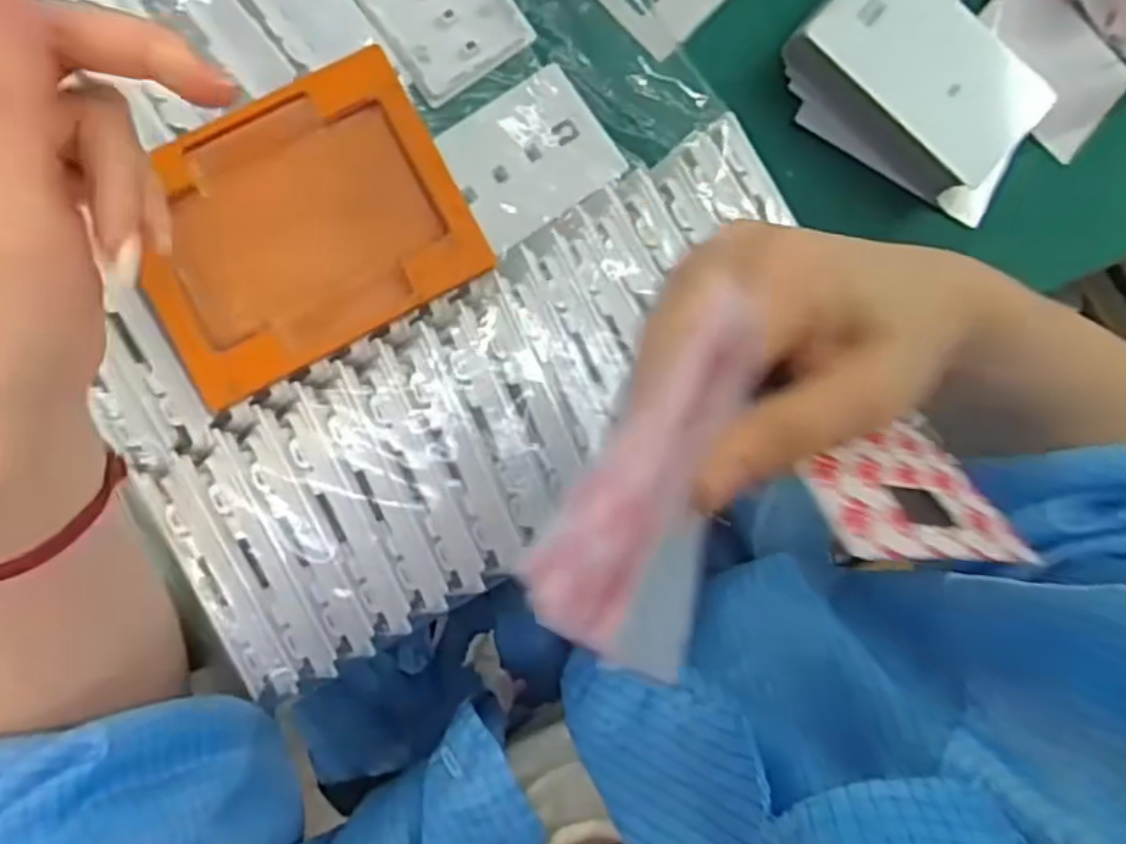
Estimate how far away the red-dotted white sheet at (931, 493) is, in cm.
21.9
